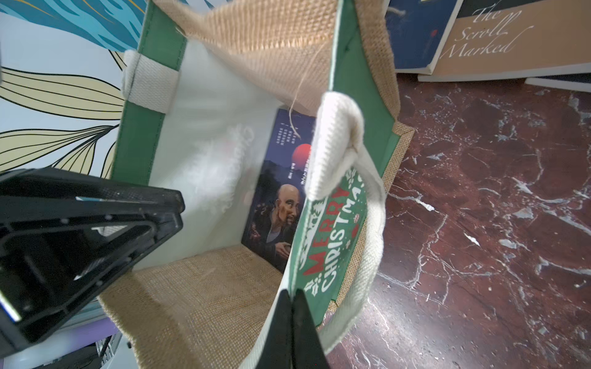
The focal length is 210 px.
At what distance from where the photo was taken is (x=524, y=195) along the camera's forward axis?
8.24 inches

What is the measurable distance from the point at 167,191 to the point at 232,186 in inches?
5.42

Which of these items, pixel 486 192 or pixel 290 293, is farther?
pixel 486 192

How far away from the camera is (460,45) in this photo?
23.5cm

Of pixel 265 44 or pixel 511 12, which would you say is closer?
pixel 265 44

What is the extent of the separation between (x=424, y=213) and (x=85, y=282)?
1.013 ft

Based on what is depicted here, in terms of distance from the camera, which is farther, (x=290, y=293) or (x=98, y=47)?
(x=98, y=47)

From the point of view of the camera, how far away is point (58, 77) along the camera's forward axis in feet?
1.034

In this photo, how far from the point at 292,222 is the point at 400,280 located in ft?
0.498

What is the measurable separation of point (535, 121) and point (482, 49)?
87 millimetres

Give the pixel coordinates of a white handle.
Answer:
(338, 137)

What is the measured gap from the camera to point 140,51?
16.0 centimetres

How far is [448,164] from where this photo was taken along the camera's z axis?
24.5cm

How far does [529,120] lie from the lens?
0.696 feet

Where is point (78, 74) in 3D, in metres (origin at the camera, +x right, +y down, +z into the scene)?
(-0.337, -0.158, 0.328)

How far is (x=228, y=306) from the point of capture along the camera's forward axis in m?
0.218

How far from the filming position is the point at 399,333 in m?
0.256

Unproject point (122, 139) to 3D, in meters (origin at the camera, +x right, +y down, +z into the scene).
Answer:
(-0.143, -0.033, 0.176)
